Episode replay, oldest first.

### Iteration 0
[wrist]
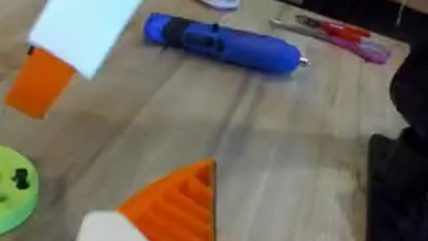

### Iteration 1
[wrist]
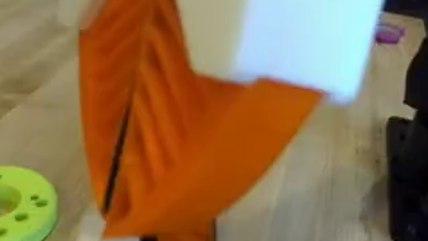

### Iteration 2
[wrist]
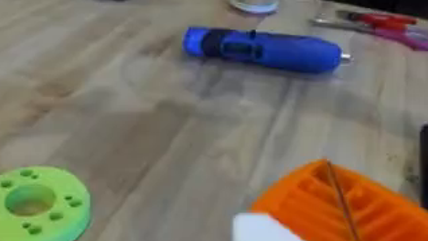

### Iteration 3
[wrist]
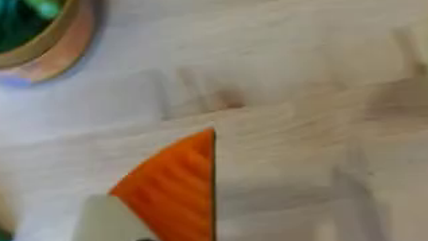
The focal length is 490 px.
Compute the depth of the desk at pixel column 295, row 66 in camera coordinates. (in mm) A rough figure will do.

It's 456 mm away.

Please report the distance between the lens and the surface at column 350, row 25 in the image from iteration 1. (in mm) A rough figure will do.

Somewhere near 102 mm.

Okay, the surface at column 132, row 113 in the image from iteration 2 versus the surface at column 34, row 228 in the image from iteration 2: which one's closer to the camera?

Looks like the surface at column 34, row 228 in the image from iteration 2.

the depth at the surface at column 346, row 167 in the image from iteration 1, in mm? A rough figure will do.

Approximately 488 mm.

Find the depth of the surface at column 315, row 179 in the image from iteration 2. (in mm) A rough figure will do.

Maybe 152 mm.

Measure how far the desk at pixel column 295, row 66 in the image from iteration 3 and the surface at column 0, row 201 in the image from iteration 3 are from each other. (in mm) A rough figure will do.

That's roughly 286 mm.

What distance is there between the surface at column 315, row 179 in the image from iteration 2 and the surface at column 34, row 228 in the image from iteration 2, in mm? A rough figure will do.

Around 269 mm.

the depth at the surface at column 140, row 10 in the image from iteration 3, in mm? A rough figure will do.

Its depth is about 474 mm.

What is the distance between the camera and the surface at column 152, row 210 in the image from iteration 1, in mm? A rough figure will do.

123 mm, roughly.

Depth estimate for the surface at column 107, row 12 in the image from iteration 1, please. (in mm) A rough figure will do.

154 mm or so.

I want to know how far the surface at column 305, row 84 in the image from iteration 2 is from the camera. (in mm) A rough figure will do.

Approximately 634 mm.

